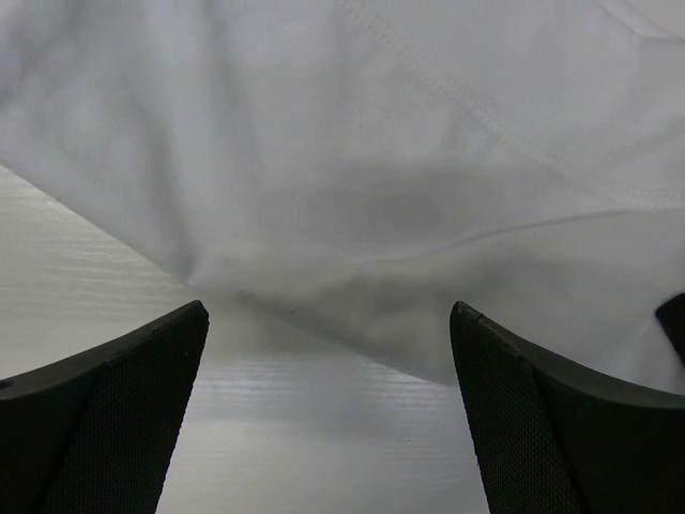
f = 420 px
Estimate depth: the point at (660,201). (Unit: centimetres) around 21.1 cm
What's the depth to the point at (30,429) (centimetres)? around 6.5 cm
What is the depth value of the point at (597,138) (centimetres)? around 20.2 cm
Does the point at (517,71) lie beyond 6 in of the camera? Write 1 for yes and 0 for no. 1
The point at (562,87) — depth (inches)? around 7.7 in
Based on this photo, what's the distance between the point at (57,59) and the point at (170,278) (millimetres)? around 98 mm
